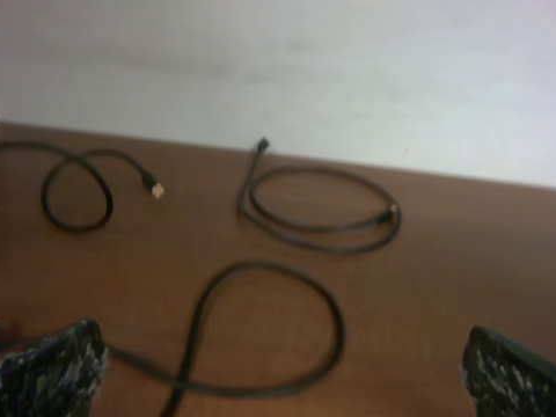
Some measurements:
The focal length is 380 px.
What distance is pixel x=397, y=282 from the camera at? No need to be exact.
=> 15 inches
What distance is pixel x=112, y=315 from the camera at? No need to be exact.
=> 12 inches
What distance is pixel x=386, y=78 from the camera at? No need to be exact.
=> 21 inches
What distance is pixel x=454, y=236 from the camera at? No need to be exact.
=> 18 inches
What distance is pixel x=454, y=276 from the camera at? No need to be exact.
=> 15 inches
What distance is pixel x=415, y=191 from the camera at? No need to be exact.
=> 22 inches
